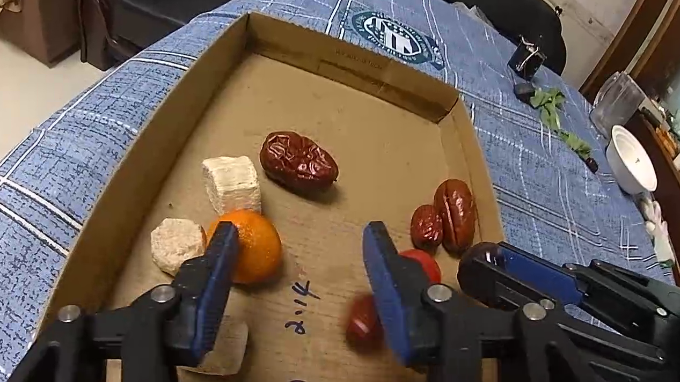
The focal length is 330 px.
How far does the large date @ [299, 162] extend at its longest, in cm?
4.4 cm
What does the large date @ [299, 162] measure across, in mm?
30 mm
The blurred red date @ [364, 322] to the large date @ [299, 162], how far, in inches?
3.5 in
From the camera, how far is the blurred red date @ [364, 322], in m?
0.131 m
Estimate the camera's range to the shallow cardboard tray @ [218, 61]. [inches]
8.6 in
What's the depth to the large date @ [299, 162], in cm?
17.5 cm
